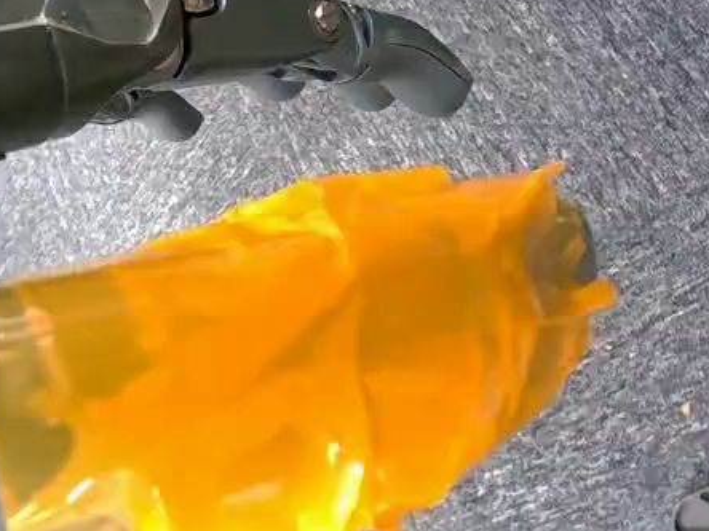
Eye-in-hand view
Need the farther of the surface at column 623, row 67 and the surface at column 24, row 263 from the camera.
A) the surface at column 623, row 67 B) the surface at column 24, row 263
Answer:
B
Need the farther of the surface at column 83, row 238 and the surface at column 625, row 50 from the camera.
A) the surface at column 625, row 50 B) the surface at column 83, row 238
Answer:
B
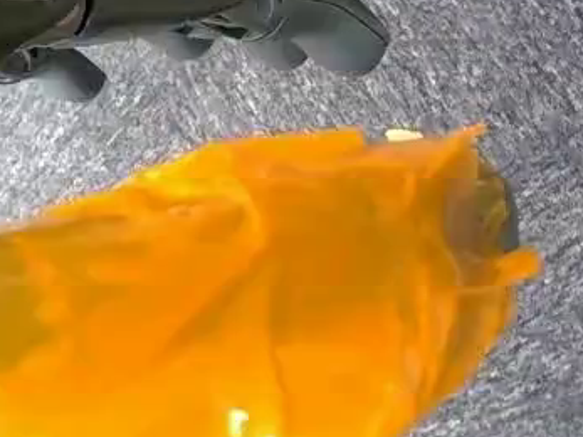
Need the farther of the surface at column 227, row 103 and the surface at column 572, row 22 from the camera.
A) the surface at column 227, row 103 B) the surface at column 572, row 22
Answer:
A
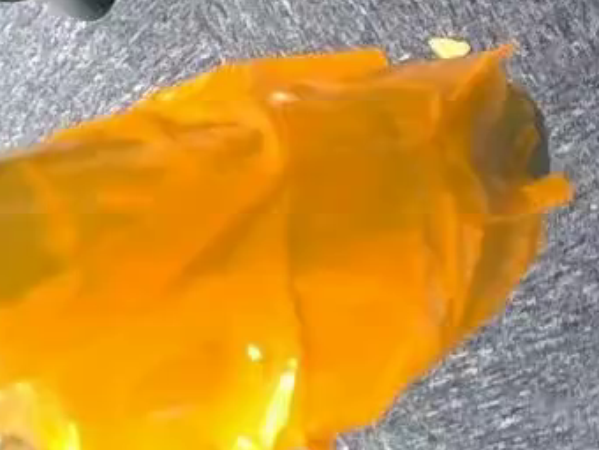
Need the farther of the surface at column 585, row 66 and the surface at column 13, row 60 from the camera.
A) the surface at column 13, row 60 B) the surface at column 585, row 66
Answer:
A
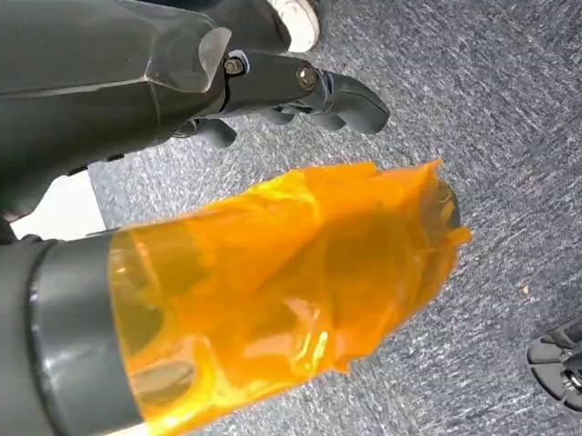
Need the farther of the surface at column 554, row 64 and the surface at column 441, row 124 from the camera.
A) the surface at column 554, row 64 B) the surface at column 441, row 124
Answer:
B
